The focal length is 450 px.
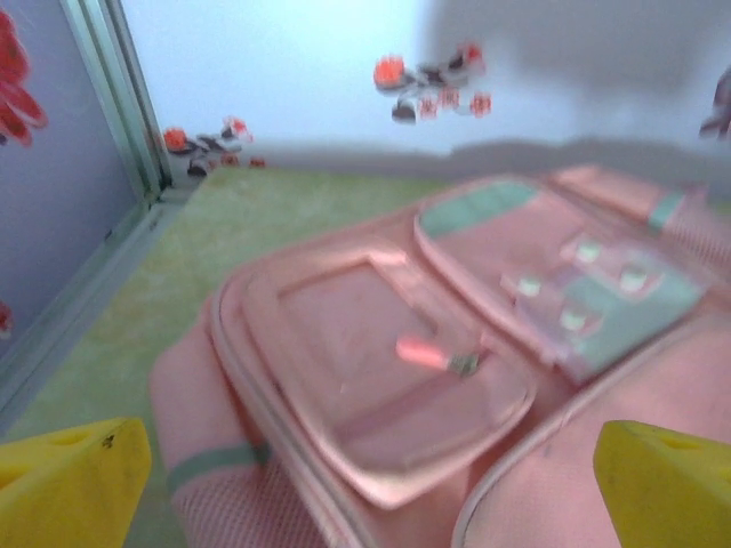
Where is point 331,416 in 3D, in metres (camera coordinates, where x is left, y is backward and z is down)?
(0.016, -0.213, 0.068)

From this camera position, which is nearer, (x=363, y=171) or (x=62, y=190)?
(x=62, y=190)

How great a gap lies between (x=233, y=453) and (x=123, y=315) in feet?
0.574

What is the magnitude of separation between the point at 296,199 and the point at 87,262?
0.200m

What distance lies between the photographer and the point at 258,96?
0.451 m

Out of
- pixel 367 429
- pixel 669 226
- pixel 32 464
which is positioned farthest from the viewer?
pixel 669 226

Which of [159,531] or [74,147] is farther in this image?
[74,147]

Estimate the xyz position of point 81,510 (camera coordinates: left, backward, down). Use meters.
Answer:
(0.048, -0.075, 0.040)

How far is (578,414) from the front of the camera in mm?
208

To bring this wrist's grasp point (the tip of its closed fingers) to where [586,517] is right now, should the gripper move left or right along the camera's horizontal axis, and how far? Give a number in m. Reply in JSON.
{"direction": "right", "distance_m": 0.087}

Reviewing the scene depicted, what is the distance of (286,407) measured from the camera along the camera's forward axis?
217mm

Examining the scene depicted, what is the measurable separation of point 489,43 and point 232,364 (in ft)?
1.156

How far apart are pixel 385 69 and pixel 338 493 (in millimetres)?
371

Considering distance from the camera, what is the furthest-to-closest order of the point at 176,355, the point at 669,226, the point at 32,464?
the point at 669,226 > the point at 176,355 > the point at 32,464

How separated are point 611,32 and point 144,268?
443 mm

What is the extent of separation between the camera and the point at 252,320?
0.254 metres

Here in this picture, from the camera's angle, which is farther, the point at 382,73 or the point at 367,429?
the point at 382,73

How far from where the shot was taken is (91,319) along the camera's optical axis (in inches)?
13.21

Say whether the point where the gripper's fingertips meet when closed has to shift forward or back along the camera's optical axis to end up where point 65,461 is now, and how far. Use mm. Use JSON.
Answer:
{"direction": "back", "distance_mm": 24}

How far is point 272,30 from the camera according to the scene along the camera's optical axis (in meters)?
0.411

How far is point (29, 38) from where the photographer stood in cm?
35.2

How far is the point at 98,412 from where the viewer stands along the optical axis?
267mm

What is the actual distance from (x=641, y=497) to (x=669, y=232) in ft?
0.969

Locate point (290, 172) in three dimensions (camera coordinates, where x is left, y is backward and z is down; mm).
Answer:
(81, -486, -109)

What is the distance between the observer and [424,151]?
47.0cm

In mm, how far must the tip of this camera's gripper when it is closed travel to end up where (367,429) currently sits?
120

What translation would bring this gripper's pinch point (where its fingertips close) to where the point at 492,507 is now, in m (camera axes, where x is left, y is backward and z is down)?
(-0.050, -0.083, 0.064)
